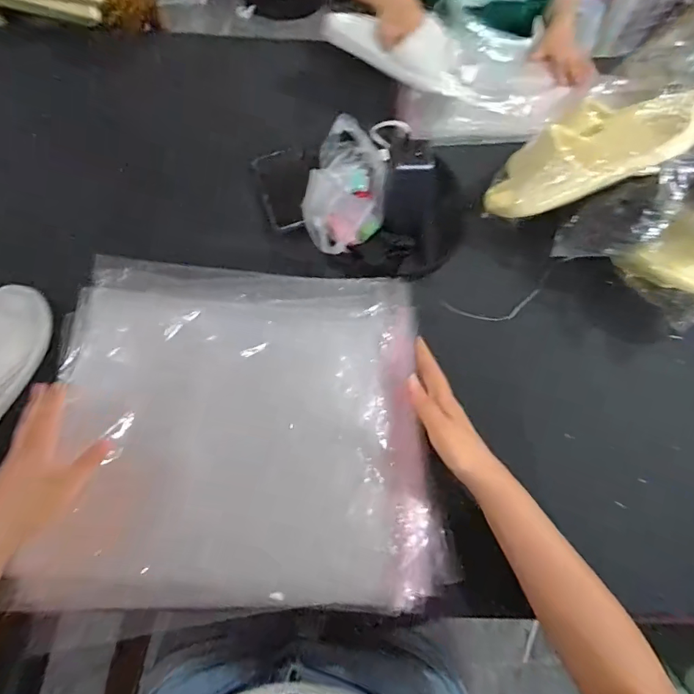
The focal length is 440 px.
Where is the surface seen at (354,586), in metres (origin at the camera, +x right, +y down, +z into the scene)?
(0.007, 0.220, 0.405)

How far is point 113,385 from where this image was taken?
0.464 metres

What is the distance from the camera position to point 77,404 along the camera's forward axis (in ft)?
1.449

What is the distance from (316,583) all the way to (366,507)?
8.1 centimetres

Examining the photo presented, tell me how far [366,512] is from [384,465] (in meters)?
0.049

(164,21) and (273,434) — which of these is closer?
(273,434)

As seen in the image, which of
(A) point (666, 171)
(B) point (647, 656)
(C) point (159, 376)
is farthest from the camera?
(A) point (666, 171)

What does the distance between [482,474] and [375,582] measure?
140 millimetres

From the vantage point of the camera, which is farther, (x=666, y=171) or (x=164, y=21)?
(x=164, y=21)

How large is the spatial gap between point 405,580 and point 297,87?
0.883 metres

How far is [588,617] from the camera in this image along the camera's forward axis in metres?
0.379

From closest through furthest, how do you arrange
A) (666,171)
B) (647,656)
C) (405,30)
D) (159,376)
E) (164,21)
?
(647,656), (159,376), (666,171), (405,30), (164,21)

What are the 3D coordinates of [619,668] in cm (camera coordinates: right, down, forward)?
(22.2, 26.2, 36.2)

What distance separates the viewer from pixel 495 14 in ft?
3.191

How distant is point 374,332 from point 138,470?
0.293 meters

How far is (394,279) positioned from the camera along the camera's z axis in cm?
55.3

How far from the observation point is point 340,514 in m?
0.433

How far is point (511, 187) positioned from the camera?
0.625 meters

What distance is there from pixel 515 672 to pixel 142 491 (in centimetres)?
106.1

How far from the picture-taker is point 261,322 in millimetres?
533

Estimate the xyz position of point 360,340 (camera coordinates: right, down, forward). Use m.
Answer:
(0.015, -0.008, 0.525)

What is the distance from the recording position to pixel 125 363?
1.575ft
